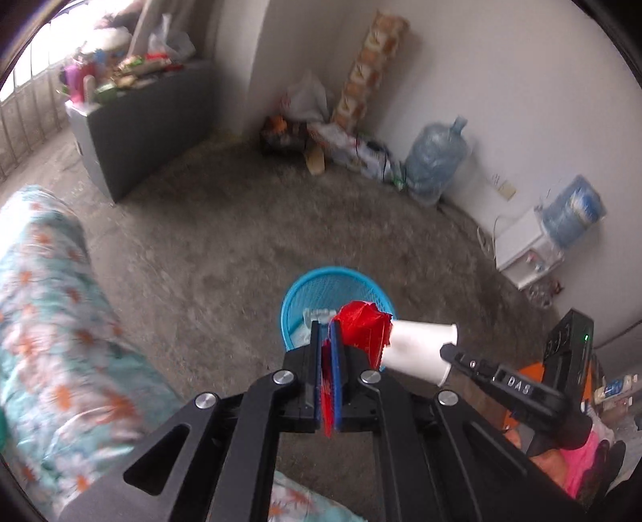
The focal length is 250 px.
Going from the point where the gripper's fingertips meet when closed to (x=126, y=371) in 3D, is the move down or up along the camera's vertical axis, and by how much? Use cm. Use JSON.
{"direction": "down", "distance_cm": 6.5}

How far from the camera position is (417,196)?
3.842 ft

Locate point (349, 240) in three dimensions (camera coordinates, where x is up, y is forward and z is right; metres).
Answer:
(0.109, 0.901, 0.102)

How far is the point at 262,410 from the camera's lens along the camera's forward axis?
0.197 ft

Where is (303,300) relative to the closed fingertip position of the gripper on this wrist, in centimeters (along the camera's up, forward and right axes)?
(-3.8, 45.9, -4.2)

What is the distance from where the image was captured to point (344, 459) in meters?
0.53

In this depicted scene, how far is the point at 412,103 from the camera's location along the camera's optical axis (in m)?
1.03

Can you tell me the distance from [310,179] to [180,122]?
0.62 metres

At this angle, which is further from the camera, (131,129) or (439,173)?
(439,173)

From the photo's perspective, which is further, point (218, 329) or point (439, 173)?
point (439, 173)

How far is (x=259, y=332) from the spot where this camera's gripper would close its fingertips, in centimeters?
56.3

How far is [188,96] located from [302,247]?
2.543 ft

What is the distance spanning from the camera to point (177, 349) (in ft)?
1.81

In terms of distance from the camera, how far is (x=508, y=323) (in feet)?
3.18

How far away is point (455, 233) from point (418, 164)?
0.40 metres

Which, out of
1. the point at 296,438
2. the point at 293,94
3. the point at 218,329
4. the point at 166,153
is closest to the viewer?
the point at 296,438

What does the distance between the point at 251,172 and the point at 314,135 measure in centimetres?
34.0

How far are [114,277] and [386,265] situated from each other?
94.8cm

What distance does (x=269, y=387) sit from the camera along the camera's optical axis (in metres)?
0.07

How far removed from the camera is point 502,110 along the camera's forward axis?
2.603ft

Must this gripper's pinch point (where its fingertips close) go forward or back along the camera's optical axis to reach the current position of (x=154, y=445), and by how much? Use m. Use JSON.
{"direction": "back", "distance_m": 0.088}

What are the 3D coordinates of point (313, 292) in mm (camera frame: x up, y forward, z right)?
(-53, 590, -18)

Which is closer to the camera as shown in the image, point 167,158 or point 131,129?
point 131,129

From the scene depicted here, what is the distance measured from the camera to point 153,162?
758mm

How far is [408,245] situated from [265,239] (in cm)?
57.9

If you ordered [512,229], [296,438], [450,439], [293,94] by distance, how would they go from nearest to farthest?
[450,439] < [296,438] < [293,94] < [512,229]

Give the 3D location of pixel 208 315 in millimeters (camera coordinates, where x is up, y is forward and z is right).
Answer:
(-124, 627, -313)
